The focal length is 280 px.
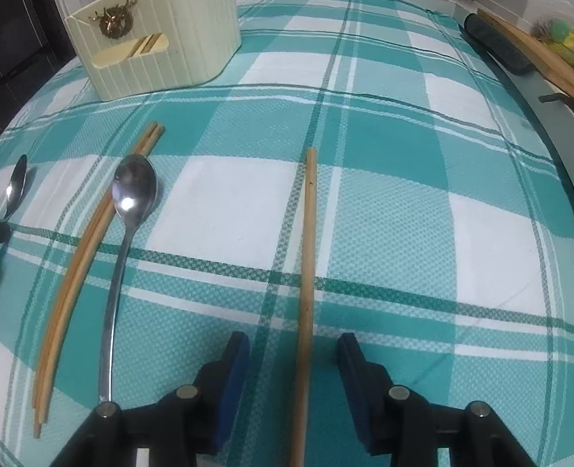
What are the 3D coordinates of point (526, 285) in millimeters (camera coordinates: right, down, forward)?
(151, 28, 125)

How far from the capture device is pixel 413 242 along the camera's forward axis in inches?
5.65

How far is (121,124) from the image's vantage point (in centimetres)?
21.4

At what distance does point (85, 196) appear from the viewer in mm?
174

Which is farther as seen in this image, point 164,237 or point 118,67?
point 118,67

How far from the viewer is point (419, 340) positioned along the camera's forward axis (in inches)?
4.61

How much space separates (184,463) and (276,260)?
0.106m

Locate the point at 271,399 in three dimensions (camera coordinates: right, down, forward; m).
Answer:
(-0.007, 0.073, 0.108)

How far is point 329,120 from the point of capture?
197mm

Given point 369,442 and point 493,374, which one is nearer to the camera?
point 369,442

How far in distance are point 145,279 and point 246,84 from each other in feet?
0.621

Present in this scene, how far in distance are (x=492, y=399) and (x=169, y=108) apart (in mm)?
315

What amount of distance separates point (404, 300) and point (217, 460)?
4.71 inches

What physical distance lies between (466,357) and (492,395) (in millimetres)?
29

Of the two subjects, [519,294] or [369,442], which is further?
[519,294]

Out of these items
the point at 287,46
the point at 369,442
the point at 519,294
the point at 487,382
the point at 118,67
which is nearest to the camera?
the point at 369,442

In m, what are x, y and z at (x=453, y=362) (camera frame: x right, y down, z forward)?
(0.083, 0.062, 0.109)

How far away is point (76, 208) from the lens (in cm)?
16.9

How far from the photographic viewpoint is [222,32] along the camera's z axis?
0.222 m

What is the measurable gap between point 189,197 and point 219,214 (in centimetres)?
2.5

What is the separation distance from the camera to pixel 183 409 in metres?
0.064

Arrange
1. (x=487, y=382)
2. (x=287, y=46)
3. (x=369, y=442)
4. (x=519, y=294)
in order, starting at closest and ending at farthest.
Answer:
1. (x=369, y=442)
2. (x=487, y=382)
3. (x=519, y=294)
4. (x=287, y=46)

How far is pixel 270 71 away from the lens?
9.48 inches
